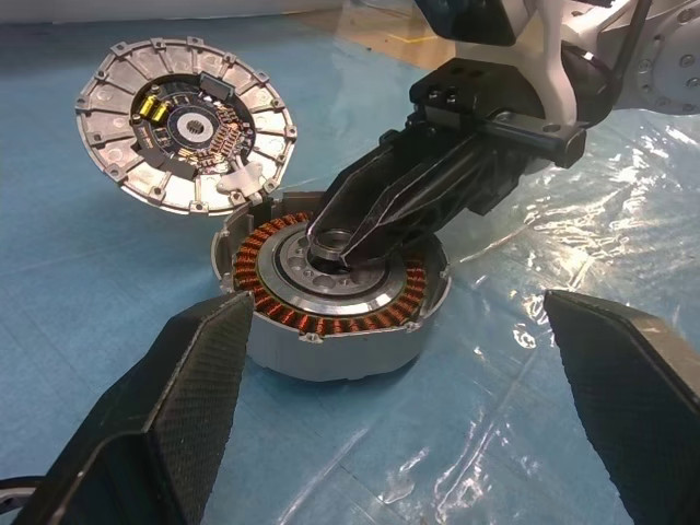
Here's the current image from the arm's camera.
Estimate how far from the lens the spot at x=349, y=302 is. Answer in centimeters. Its depth is about 16.2 centimeters.
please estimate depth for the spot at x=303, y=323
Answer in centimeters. 15.1 centimeters.
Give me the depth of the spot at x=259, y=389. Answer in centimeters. Looks like 17.5 centimeters.
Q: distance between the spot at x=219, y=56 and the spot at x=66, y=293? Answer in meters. Around 0.137 meters, point to point.
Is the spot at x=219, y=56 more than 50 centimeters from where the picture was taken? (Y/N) N
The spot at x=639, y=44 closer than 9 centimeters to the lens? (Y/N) N
